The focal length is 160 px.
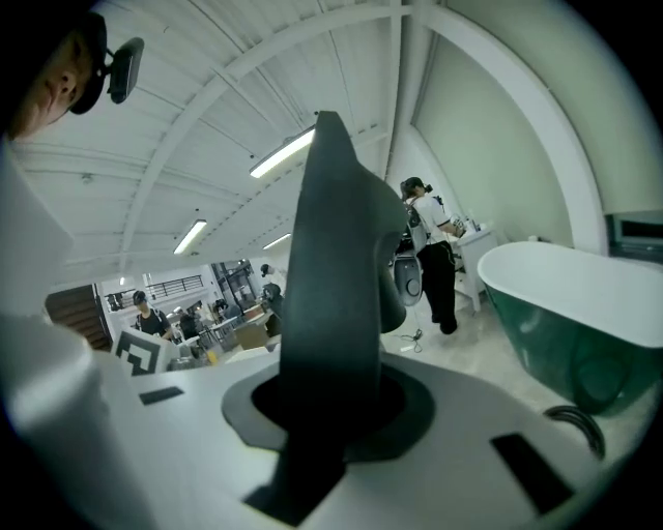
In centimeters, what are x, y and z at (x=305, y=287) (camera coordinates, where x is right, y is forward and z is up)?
(-1.4, 8.0, -1.1)

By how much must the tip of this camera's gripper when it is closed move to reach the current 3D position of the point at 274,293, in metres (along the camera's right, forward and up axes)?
(-0.564, 1.369, -0.209)

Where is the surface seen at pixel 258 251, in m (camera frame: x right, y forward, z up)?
(-2.343, 4.701, 0.506)

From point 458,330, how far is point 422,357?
0.46 metres

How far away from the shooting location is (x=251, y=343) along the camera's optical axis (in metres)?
2.09

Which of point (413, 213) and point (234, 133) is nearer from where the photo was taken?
point (413, 213)

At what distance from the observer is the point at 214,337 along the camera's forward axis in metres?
3.60

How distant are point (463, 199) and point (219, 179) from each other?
3.49 m

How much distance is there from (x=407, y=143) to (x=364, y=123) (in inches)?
30.78

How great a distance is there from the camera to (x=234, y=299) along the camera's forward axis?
4.61 metres

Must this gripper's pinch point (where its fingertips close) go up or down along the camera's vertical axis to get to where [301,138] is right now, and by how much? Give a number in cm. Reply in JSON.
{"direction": "up", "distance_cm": 154.8}

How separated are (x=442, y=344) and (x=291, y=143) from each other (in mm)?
2624

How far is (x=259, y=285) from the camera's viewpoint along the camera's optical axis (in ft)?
15.64

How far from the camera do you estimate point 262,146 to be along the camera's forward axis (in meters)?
1.71

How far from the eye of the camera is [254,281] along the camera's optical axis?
4.79 meters

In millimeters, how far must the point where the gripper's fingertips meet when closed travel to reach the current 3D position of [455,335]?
1667

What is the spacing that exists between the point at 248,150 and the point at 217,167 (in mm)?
488

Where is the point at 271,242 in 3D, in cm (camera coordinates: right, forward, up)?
(-188.9, 470.3, 75.9)

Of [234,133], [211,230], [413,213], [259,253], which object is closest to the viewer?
[413,213]

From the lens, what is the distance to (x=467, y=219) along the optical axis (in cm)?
150.6

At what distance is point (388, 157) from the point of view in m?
3.06

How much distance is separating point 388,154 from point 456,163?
1926 millimetres

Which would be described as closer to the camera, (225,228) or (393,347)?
(393,347)

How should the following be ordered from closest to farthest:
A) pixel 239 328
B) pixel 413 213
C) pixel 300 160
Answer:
pixel 413 213, pixel 239 328, pixel 300 160

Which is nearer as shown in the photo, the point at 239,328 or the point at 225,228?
the point at 239,328

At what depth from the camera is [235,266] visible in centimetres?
474.0

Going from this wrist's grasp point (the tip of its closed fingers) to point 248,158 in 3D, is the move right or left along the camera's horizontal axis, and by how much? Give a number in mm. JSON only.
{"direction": "left", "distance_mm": 1179}
